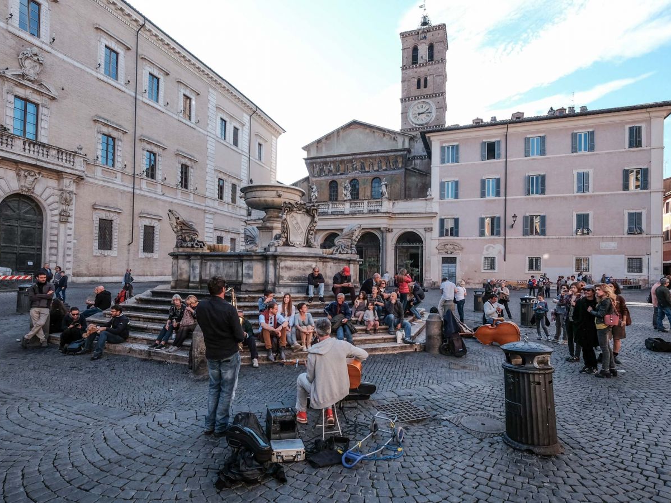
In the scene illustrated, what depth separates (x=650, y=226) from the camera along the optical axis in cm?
2786

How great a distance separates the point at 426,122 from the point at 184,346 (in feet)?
163

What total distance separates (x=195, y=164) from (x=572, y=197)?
29624mm

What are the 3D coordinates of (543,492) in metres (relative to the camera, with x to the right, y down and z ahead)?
(1.83, 2.12, 3.41)

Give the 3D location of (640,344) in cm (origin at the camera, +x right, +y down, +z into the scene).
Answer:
(769, 235, 978)

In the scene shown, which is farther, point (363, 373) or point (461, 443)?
point (363, 373)

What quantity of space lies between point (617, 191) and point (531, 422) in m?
31.7

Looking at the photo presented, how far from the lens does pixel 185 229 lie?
12260mm

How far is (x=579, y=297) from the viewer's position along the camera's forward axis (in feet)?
29.4

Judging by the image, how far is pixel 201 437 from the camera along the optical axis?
4.36 meters

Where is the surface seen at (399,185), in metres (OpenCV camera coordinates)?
(6.24, -6.48, 38.00)

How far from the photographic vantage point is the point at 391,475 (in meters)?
3.68

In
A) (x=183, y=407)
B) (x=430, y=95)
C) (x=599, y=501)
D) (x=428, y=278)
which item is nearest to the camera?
(x=599, y=501)

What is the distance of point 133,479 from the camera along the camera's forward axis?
3571 millimetres

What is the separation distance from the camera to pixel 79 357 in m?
7.84

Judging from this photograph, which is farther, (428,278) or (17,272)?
(428,278)

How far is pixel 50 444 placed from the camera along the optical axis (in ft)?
13.9

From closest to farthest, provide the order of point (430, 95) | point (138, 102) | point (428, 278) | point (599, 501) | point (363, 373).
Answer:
point (599, 501), point (363, 373), point (138, 102), point (428, 278), point (430, 95)

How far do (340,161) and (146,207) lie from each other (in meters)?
20.1

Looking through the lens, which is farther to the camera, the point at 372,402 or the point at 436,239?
the point at 436,239

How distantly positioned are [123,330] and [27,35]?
20.0 metres

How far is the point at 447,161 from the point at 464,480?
1278 inches

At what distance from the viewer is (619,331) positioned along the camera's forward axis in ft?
23.7
